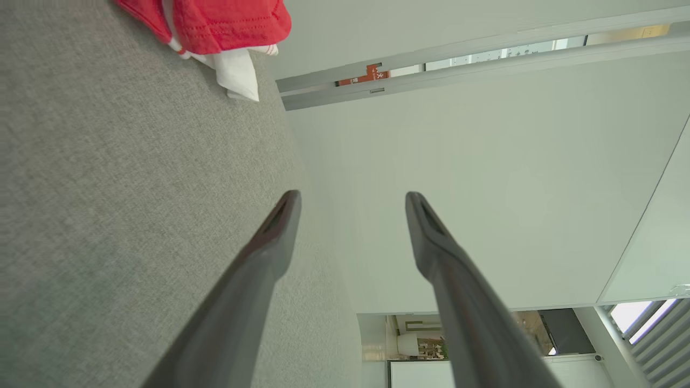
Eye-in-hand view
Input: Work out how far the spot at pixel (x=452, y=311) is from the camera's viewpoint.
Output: 2.7 inches.
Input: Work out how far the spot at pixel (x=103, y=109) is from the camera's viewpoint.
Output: 5.0 inches.
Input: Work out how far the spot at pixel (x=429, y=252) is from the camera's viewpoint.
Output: 3.3 inches.
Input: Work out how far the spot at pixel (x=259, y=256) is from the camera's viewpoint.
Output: 3.0 inches.
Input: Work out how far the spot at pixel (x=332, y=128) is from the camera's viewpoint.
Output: 27.3 inches.
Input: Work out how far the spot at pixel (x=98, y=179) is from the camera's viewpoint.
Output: 4.8 inches.
